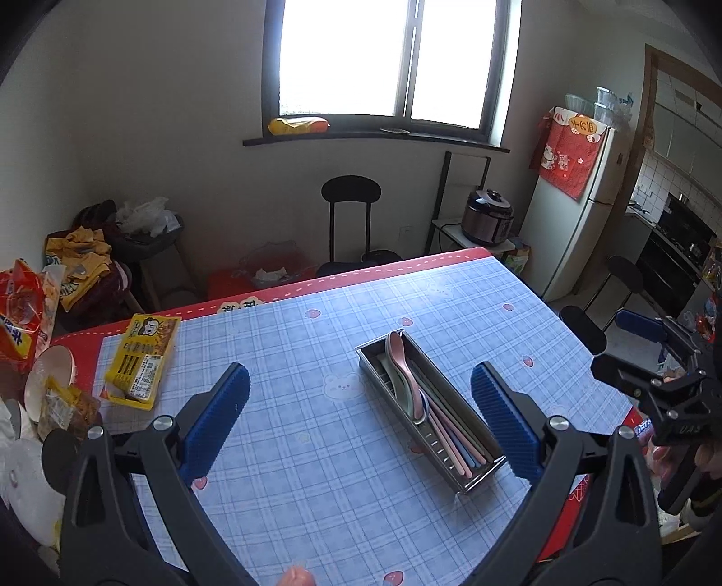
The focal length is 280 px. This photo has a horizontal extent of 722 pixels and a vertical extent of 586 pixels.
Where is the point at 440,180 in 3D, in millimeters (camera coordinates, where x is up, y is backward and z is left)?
(626, -1465, -456)

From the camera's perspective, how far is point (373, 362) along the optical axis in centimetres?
46.3

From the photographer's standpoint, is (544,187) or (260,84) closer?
(260,84)

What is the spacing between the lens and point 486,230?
134.0cm

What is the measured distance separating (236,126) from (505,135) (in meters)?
1.56

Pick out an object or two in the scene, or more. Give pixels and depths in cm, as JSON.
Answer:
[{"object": "yellow snack packet", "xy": [142, 360], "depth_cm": 35.7}]

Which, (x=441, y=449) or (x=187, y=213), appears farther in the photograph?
(x=187, y=213)

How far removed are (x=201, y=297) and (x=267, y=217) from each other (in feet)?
1.75

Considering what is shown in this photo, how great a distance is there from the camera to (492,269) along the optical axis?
71.6cm

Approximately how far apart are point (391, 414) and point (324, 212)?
3.621 feet

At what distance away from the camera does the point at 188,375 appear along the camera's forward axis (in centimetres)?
40.3

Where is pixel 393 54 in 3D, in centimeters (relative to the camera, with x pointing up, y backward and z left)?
(117.4, -101.2, -16.0)

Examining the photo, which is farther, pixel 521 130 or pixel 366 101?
pixel 521 130

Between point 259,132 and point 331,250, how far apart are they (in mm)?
610

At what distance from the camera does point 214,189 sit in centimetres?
101.0

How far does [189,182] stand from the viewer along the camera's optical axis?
0.94 meters

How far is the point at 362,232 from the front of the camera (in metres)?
1.46

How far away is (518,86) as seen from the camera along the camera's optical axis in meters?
1.19
